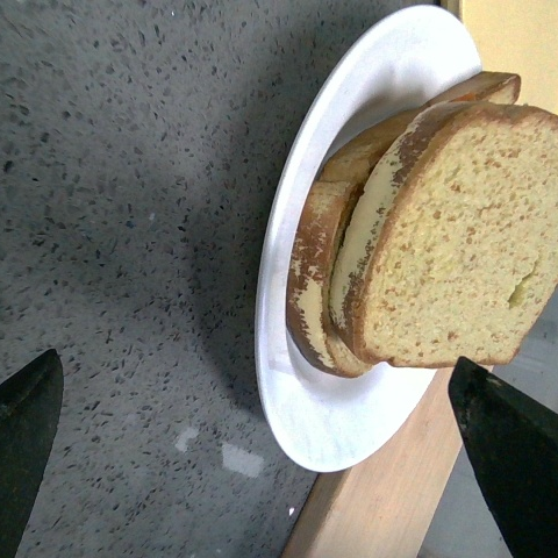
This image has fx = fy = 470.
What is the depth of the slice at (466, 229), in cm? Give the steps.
Real size ≈ 10.2 cm
Endpoints: (402, 366), (525, 106)
Size in the image = sqrt((525 - 402)^2 + (366 - 106)^2) = 288 px
Distance = focal length * real size / size in the image = 470 * 10.2 / 288 = 16.6 cm
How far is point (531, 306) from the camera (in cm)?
21.9
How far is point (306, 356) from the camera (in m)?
0.198
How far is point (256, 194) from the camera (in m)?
0.168
